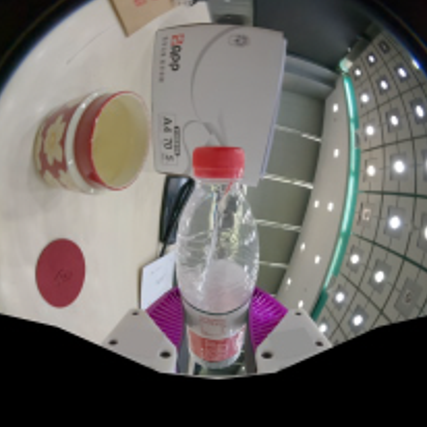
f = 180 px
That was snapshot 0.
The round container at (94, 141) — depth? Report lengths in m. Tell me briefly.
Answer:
The camera is 0.09 metres from the round container at (94, 141).
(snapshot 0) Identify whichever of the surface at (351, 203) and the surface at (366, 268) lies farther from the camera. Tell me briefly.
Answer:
My answer is the surface at (351, 203).
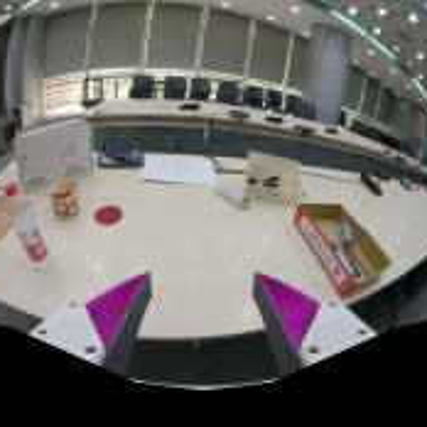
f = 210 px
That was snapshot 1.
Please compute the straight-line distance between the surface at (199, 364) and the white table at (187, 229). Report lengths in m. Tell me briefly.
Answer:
I get 0.97 metres.
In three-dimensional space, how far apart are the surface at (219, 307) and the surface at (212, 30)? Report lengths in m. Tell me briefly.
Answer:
Straight line: 5.77 metres.
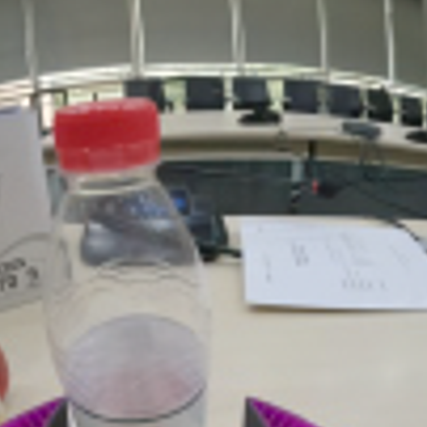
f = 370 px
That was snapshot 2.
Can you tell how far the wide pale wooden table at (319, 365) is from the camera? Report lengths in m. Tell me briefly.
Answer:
The depth is 0.31 metres.
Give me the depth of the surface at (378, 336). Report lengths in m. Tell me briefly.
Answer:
0.34 metres, roughly.
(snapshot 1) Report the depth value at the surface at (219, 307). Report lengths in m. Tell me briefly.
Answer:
The camera is 0.42 metres from the surface at (219, 307).
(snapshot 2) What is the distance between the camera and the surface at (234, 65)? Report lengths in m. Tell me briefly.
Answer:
Close to 4.87 metres.
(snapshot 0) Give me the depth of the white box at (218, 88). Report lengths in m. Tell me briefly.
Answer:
It's 0.24 metres away.
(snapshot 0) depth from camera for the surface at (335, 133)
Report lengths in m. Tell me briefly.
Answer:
About 3.28 metres from the camera.
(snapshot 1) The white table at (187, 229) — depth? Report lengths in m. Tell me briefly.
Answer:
Estimated at 0.61 metres.
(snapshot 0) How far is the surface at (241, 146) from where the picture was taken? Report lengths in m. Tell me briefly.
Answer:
Somewhere near 0.30 metres.
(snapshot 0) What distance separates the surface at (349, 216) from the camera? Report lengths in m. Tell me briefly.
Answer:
I'd say 2.63 metres.
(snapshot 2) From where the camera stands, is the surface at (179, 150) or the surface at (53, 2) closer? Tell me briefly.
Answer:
The surface at (179, 150).
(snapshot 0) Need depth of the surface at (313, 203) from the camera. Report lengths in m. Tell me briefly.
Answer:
Looks like 4.34 metres.
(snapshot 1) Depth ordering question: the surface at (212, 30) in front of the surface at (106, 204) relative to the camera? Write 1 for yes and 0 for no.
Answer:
0
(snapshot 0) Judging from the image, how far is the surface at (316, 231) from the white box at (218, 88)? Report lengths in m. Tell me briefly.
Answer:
approx 4.54 metres
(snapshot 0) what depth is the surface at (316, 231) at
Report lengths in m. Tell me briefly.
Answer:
3.96 metres, roughly.
